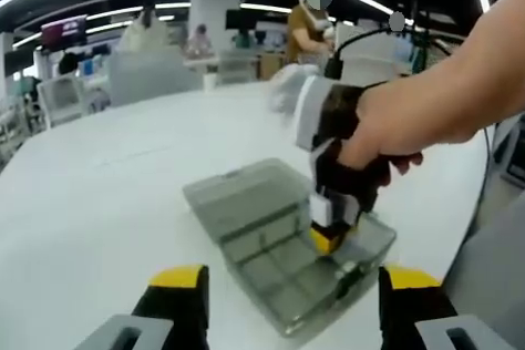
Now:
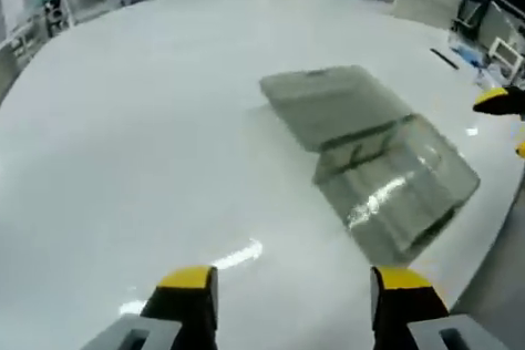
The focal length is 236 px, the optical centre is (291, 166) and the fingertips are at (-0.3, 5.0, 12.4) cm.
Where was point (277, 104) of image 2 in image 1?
[197, 208]
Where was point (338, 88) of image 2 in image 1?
[253, 182]
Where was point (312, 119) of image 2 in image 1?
[226, 215]
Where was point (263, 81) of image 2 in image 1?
[185, 189]
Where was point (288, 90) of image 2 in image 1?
[208, 193]
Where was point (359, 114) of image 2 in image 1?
[271, 201]
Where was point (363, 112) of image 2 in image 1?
[278, 200]
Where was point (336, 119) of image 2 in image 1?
[248, 210]
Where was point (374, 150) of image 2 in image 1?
[287, 231]
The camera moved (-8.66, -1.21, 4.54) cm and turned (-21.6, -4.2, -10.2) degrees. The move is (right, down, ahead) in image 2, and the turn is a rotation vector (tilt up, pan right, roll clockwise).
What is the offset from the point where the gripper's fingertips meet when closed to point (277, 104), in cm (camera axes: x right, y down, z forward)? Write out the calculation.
Match in image 1: (197, 208)
Lens distortion: too large to triangulate
Depth ≈ 23.7 cm
Right of the camera ≈ -1.4 cm
Down from the camera ≈ -6.4 cm
From the fingertips = (right, down, depth) - fingertips = (-1.4, -6.4, 23.7) - (-0.3, 5.0, 12.4) = (-1.1, -11.4, 11.3) cm
Between the fingers? no
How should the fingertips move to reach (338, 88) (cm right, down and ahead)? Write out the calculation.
Match in image 1: (253, 182)
Lens distortion: small
Corrected for the turn = (253, 182) rotated by (21.6, 4.2, 10.2) degrees = (275, 85)
Shift in x = 275 - 338 = -63 px
Pixels from centre = 275 - 291 = -16 px
Depth = (focal length × move right - pixels from centre × move ahead) / shift = (236 × (-8.66) - (-16) × 4.54) / (-63) = (-2043.76 - (-72.64)) / (-63) = -1971.12 / (-63) = 31.3 cm
Right of the camera ≈ 6.6 cm
Down from the camera ≈ -11.0 cm
From the fingertips = (right, down, depth) - fingertips = (6.6, -11.0, 31.3) - (-0.3, 5.0, 12.4) = (6.9, -16.0, 18.9) cm
Between the fingers? no
